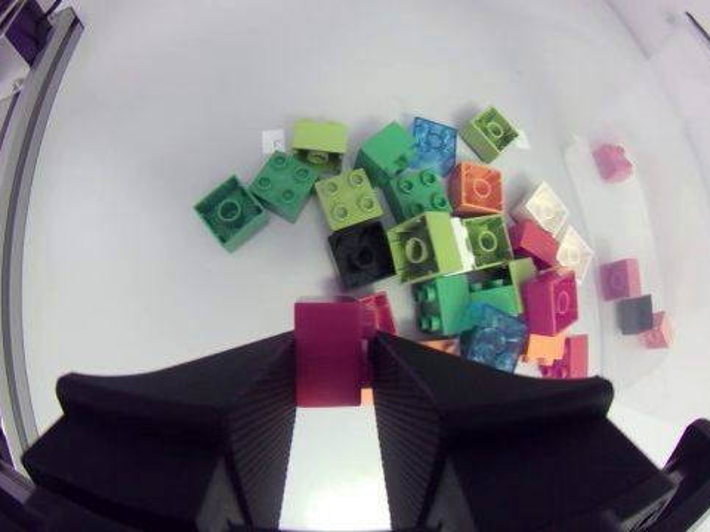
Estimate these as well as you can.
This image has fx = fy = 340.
* **the dark red brick at (329, 350)–the point at (308, 238) distance:** 4.6 inches
* **the point at (222, 296)–the point at (382, 244) distance:** 3.9 inches
* **the point at (188, 111)–the point at (626, 198) distance:** 13.0 inches
* **the point at (218, 198)–the point at (352, 460) distance:** 7.1 inches
* **sensor-to-point at (308, 238) distance:** 8.0 inches
* **the dark red brick at (329, 350) depth value:** 3.8 inches
